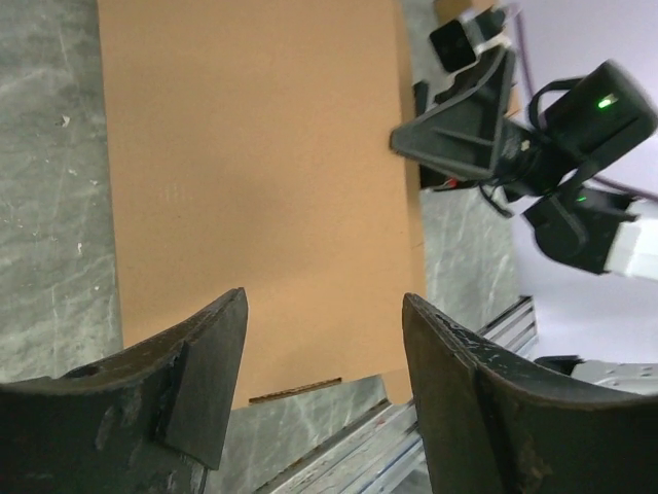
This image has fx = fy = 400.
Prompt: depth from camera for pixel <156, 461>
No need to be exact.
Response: 79 millimetres

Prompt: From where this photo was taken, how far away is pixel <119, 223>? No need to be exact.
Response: 237 millimetres

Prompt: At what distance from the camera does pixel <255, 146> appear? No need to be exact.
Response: 246 millimetres

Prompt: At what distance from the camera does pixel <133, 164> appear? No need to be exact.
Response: 233 millimetres

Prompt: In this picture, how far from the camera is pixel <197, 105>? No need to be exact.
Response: 236 millimetres

